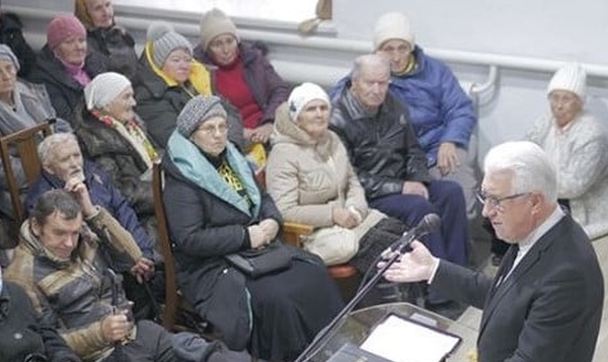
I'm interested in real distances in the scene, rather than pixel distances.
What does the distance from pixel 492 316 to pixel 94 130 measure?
3.02 metres

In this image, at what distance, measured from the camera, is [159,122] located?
6803 mm

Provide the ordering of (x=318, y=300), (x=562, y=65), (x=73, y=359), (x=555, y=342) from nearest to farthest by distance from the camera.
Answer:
(x=555, y=342) < (x=73, y=359) < (x=318, y=300) < (x=562, y=65)

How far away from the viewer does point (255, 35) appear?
25.5ft

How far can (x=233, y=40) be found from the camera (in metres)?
7.36

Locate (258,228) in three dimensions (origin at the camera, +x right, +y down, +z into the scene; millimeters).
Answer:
(-183, 189, 5957)

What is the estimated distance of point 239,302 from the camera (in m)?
5.82

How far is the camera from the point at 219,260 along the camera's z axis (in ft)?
19.4

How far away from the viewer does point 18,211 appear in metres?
5.91

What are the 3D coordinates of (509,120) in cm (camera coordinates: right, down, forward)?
(102, -30, 739)

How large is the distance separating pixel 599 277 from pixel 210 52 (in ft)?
13.2

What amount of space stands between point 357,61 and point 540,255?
3.08 m

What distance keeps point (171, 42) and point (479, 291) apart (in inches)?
129

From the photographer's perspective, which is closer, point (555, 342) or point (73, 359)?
point (555, 342)

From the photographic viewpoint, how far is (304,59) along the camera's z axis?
7746mm

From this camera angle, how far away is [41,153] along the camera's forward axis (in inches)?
231

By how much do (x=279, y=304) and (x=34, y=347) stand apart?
120 cm

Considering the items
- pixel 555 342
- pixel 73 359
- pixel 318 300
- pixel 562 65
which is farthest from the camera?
pixel 562 65

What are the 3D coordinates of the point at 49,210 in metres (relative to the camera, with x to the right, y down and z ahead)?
(-0.89, 0.10, 5.19)

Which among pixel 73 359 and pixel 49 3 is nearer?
pixel 73 359

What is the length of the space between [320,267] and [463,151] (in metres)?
1.38

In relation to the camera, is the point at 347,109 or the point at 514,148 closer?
the point at 514,148

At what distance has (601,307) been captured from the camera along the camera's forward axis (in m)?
3.70
